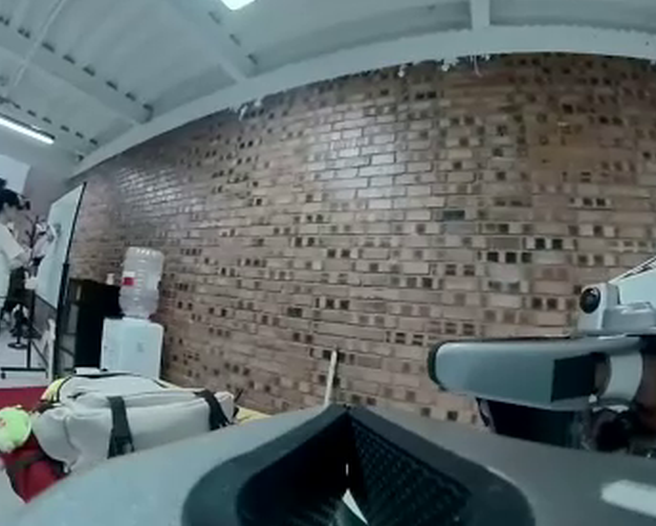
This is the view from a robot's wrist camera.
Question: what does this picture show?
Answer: A wide-angle view past dark gripper fingers toward a brick wall, with a pale bag, a water dispenser and someone by a whiteboard on the left, and some grey equipment on the right.

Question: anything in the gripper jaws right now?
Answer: No, nothing visible in them

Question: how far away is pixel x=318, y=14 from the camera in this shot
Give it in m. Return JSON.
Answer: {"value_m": 1.59}

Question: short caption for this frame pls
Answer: Gripper view of a brick-walled workspace

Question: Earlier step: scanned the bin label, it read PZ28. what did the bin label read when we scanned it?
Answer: PZ28

